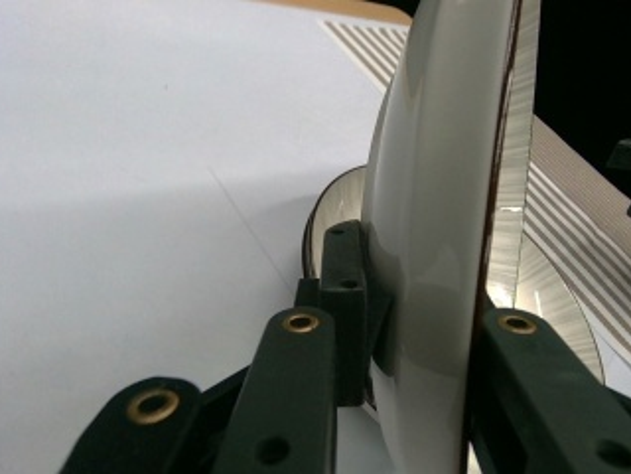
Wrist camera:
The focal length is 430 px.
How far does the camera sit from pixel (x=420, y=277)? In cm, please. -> about 6.9 cm
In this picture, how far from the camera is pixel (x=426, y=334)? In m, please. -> about 0.070 m
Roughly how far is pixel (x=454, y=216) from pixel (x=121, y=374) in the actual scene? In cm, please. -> about 15.2 cm
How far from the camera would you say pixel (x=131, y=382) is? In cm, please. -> about 16.9 cm
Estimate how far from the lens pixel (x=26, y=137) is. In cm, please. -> about 22.1 cm
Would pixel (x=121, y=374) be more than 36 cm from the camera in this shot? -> no
